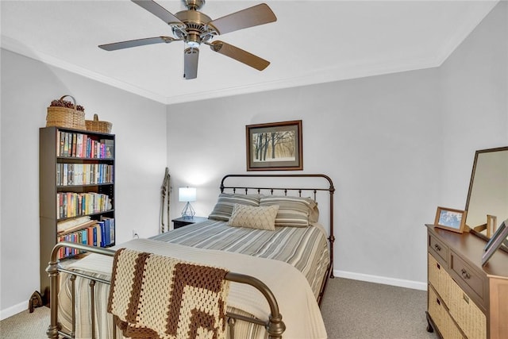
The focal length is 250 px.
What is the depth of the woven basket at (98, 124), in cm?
297.5
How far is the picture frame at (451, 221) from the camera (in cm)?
195.6
